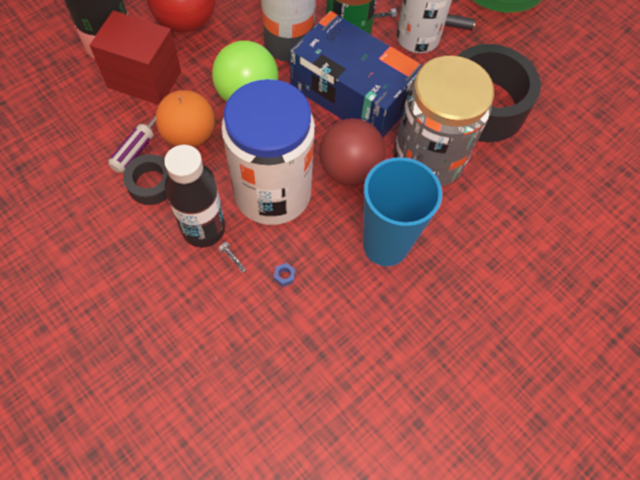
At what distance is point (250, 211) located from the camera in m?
0.616

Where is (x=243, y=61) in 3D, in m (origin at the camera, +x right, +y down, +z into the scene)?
(-0.079, -0.185, 0.639)

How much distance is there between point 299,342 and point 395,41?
39.4 centimetres

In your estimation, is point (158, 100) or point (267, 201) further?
point (158, 100)

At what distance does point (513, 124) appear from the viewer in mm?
668

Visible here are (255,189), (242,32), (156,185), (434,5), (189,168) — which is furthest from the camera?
(242,32)

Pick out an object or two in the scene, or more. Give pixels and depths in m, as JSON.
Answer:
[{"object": "screwdriver", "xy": [132, 146], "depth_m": 0.648}]

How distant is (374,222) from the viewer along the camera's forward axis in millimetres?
537

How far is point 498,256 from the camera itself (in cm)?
63.2

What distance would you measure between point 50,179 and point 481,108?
0.445 metres

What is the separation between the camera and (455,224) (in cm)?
64.6

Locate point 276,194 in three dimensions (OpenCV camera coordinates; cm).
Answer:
(-4.1, -4.3, 57.5)

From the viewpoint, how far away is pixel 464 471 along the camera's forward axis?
541mm

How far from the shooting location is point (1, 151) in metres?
0.663

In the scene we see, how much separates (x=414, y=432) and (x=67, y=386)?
12.51 inches

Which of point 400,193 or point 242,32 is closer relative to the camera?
point 400,193

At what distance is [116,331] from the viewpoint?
0.583 metres

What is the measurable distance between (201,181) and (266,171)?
57 millimetres
